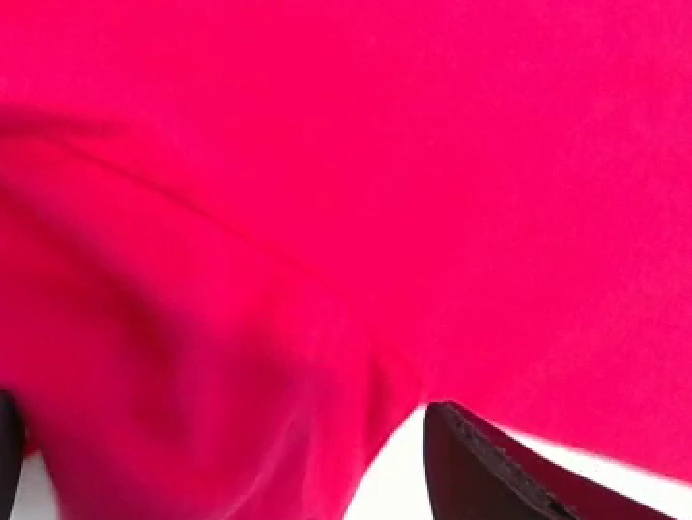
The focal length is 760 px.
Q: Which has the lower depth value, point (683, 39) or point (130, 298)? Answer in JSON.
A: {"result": "point (130, 298)"}
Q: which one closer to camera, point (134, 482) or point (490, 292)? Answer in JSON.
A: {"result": "point (134, 482)"}
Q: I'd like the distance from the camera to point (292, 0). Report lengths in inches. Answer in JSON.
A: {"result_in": 7.6}
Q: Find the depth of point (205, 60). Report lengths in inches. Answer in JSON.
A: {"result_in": 7.3}
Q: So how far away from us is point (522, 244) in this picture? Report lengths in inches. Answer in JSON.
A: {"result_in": 9.2}
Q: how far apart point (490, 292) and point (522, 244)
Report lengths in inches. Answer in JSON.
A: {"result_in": 0.7}
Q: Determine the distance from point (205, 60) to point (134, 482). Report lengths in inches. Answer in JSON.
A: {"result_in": 4.0}
